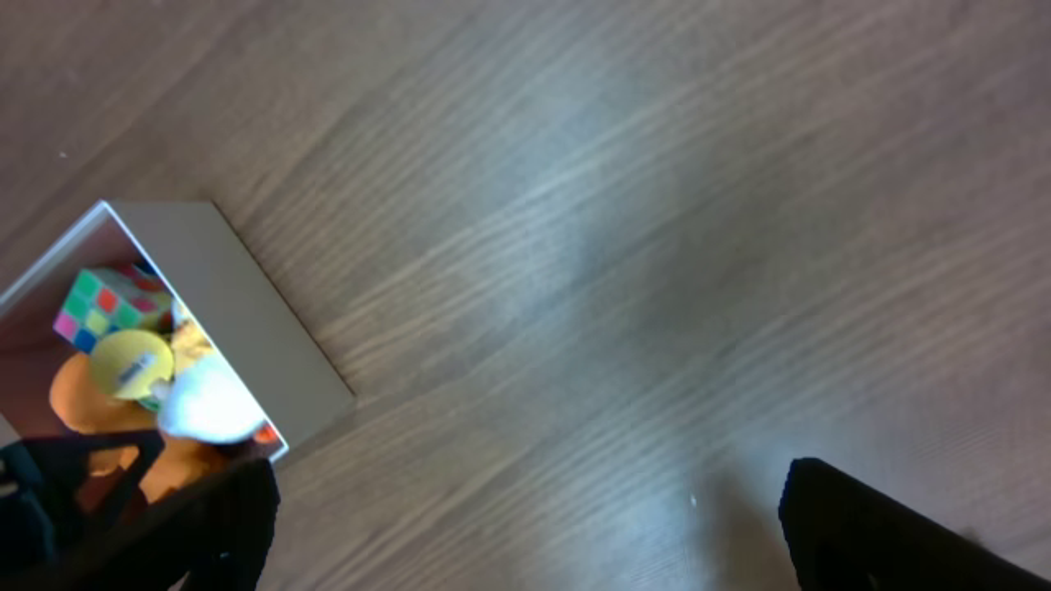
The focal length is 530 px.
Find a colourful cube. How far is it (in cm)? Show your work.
Position in the image: (119, 301)
Endpoints: (99, 268), (118, 329)
Size in the image = √((118 - 99)² + (329 - 268)²) = 64 px
Actual size ≈ 4.7 cm
Depth = focal length · actual size / size in the image = 530 · 4.7 / 64 = 38.9 cm
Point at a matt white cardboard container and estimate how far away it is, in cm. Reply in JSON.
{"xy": [176, 235], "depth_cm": 35.6}
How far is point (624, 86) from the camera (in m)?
0.351
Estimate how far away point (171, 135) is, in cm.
40.9
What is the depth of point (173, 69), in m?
0.400
